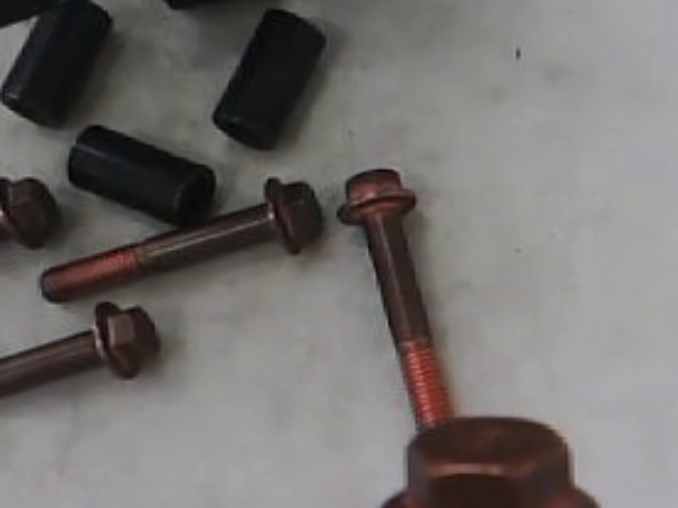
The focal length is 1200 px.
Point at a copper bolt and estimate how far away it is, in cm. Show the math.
Position in the image: (286, 219)
Opposite edges: (75, 260), (320, 209)
Apparent span = √((320 - 75)² + (260 - 209)²) = 250 px
Actual span ≈ 6.5 cm
Distance from the camera = focal length · actual span / apparent span = 1200 · 6.5 / 250 = 31.2 cm
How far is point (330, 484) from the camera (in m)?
0.30
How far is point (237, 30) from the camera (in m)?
0.34
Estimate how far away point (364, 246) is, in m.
0.31
